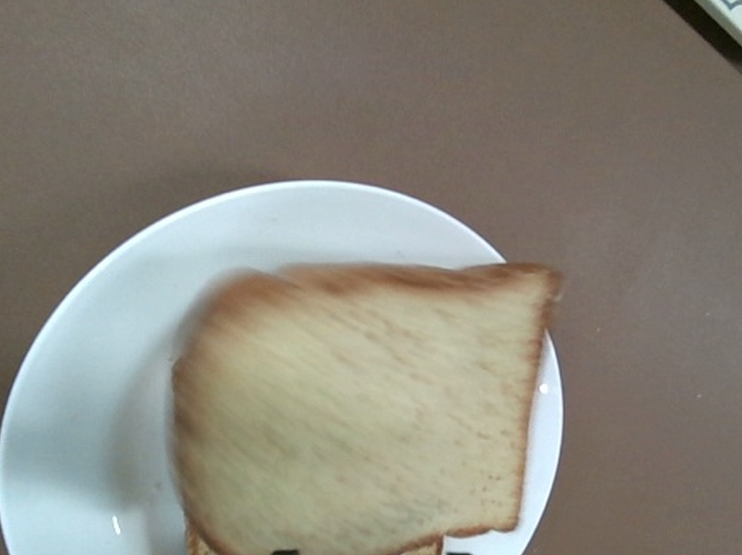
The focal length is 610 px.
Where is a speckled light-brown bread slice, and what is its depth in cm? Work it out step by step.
Position in the image: (355, 399)
Endpoints: (174, 416), (529, 416)
Apparent size = 529 - 174 = 355 px
Real size ≈ 12.7 cm
Distance = focal length * real size / apparent size = 610 * 12.7 / 355 = 21.8 cm
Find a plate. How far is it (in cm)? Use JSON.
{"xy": [90, 517], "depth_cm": 22.5}
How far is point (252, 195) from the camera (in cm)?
20.8
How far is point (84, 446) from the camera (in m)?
0.216
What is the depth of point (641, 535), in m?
0.380
